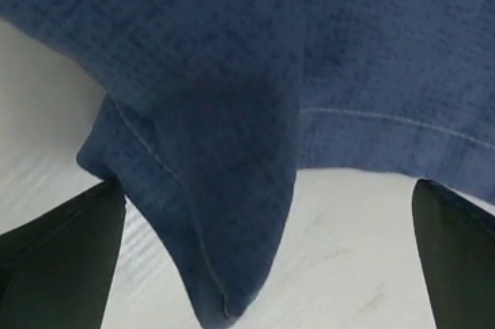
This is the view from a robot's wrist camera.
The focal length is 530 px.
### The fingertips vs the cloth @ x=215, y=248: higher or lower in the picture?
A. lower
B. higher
B

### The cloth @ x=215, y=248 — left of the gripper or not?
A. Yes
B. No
A

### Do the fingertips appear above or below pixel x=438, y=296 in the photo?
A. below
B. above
B

